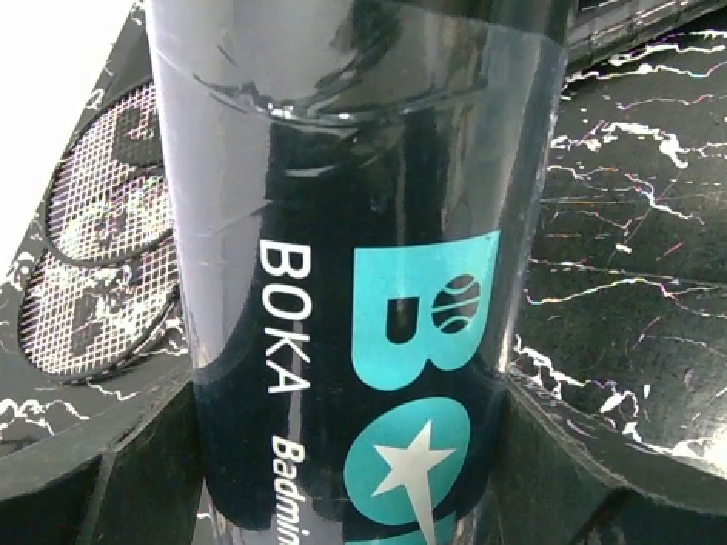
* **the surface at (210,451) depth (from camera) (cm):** 11.6
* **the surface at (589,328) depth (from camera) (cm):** 31.4
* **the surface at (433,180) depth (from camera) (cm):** 7.9
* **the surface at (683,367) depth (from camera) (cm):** 28.5
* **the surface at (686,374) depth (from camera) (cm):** 28.3
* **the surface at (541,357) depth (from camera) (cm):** 32.0
